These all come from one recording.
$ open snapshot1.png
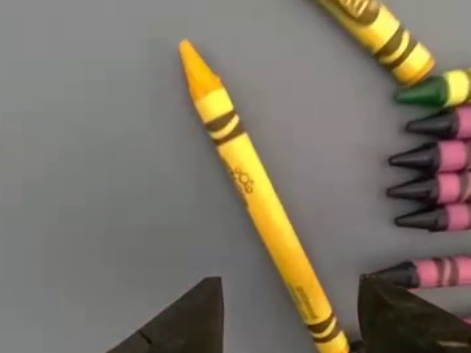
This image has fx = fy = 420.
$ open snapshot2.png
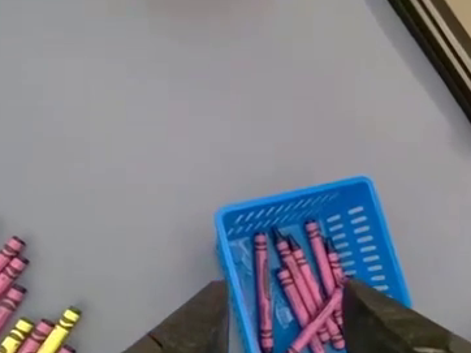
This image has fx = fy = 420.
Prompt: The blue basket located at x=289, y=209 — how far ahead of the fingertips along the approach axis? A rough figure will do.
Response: Roughly 17 cm

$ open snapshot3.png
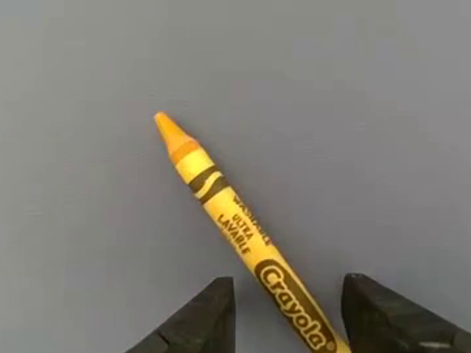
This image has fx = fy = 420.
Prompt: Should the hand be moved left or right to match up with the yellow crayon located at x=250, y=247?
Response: Left

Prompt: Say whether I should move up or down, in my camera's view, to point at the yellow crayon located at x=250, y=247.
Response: Up

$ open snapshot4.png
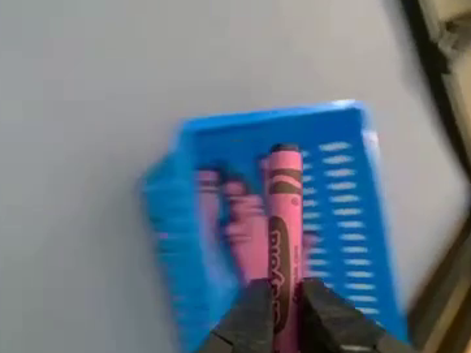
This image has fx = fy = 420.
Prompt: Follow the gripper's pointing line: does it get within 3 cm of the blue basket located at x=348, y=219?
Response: No

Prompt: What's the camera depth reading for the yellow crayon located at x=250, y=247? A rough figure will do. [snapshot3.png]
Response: Roughly 10 cm

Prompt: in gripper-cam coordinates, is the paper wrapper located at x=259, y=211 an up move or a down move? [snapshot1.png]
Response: Up

